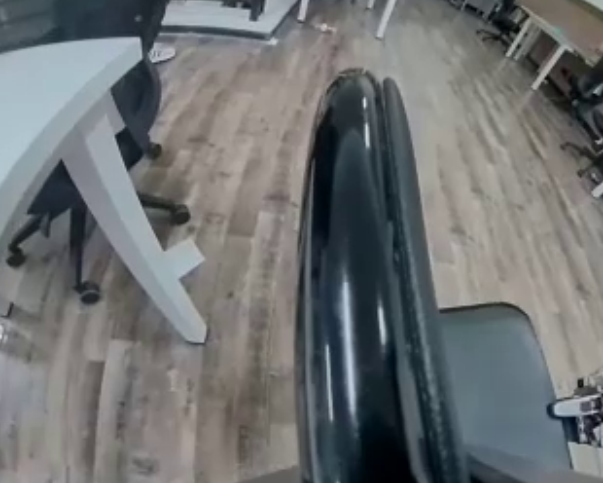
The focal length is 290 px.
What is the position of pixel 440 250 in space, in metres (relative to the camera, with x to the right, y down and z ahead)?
(0.573, 0.021, 1.149)

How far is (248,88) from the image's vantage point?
1702mm

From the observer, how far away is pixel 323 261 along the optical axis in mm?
74

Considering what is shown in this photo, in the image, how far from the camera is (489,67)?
2.881m

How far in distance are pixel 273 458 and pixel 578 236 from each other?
81.91 inches

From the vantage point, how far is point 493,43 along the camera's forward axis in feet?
12.399

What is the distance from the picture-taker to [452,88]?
218.0cm

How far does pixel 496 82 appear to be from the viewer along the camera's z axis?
2.592m

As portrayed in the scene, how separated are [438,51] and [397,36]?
0.452 metres

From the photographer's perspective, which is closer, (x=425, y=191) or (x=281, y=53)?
(x=425, y=191)

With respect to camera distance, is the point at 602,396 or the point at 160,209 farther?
the point at 160,209

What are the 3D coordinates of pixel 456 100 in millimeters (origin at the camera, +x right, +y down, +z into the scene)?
(1104, -1169, 2053)

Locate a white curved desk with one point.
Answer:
(8, 127)

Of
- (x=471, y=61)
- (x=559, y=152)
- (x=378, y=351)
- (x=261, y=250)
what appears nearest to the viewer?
(x=378, y=351)

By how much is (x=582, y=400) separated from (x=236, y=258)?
3.419 ft

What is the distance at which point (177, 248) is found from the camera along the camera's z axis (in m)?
1.062

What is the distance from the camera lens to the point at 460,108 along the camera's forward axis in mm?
1981

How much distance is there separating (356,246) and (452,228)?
4.378ft
